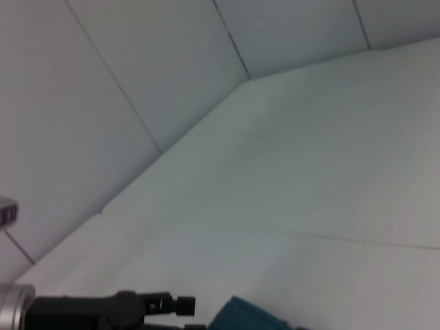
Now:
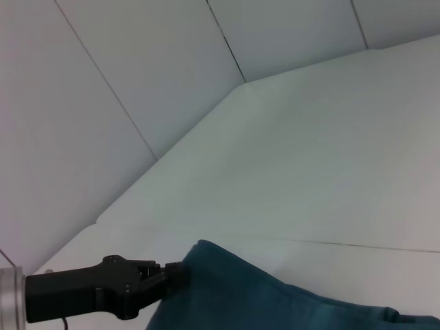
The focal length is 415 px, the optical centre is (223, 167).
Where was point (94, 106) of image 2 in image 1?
[101, 100]
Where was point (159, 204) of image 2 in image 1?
[163, 196]
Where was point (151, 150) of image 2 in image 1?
[156, 144]
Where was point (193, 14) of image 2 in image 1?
[200, 10]
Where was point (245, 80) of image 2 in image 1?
[249, 77]
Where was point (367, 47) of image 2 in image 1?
[369, 48]
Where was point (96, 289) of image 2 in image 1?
moved
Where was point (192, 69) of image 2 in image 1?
[198, 65]
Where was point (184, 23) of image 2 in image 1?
[191, 19]
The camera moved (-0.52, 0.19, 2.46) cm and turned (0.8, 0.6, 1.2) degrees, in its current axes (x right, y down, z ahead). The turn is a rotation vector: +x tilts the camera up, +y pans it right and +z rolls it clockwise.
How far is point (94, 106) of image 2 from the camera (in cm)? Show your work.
Match in image 1: (101, 100)
Lens distortion: small
With the camera's turn undone = (101, 100) rotated by (-0.8, -0.6, -1.2) degrees = (95, 108)
Parallax in y = 108 - 106 = 2 px, too small to triangulate
Estimated depth ≈ 90.6 cm
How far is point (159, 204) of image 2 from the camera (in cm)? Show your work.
Match in image 1: (163, 196)
Lens distortion: small
With the camera's turn undone = (163, 196) rotated by (-0.8, -0.6, -1.2) degrees = (159, 203)
Parallax in y = 203 - 204 = -1 px, too small to triangulate
Estimated depth ≈ 77.3 cm
